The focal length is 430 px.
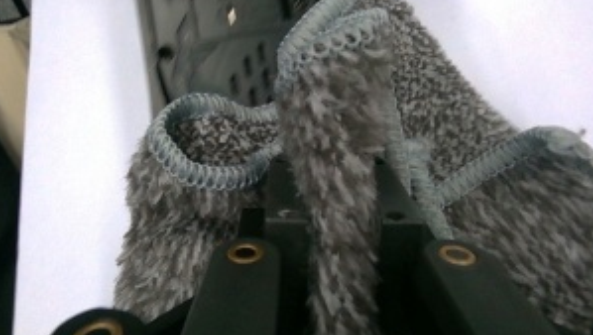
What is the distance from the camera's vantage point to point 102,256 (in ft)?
0.449

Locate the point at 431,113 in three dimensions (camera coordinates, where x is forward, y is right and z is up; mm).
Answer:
(107, 33, 13)

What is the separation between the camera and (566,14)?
163 millimetres

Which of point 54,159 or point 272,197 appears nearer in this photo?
point 272,197

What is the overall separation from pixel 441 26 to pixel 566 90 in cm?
4.9

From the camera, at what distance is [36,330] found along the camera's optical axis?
130mm

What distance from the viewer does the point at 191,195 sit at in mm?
91

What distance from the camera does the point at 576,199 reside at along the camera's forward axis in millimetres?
96

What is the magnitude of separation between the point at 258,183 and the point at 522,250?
0.193 feet

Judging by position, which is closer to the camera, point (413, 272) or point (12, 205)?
point (413, 272)

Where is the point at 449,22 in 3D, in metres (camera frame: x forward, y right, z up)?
(0.162, 0.057, 0.055)

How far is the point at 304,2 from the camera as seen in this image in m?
0.102

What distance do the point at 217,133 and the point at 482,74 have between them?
0.107m

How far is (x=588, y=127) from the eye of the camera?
14.9 centimetres

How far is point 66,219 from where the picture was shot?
140mm

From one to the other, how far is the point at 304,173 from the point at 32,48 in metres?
0.137

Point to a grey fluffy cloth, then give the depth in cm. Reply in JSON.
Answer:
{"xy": [474, 173], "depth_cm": 10.1}

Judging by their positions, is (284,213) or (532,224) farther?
(532,224)
